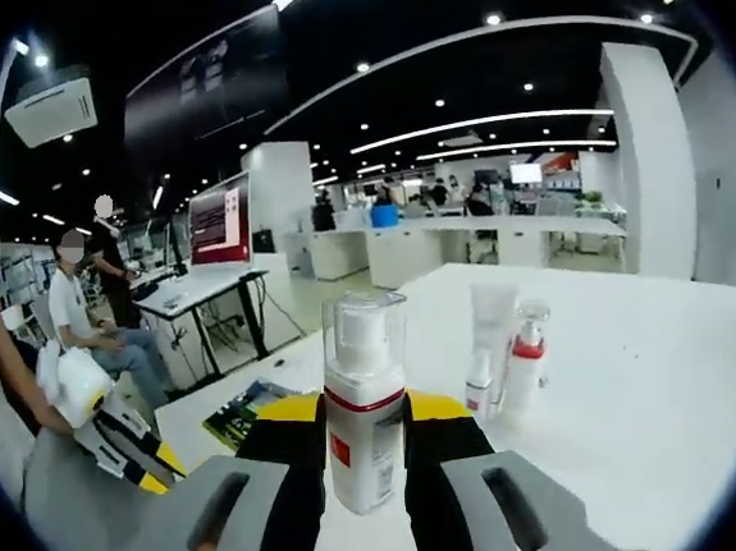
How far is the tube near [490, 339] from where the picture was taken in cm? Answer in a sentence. The z-distance from the camera to the tube near [490, 339] is 27 cm.
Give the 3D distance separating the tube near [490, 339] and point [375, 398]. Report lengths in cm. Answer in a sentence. The direct distance between the tube near [490, 339] and point [375, 398] works out to 22 cm.
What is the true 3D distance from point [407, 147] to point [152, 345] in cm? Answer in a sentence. Taking depth into account, point [407, 147] and point [152, 345] are 550 cm apart.
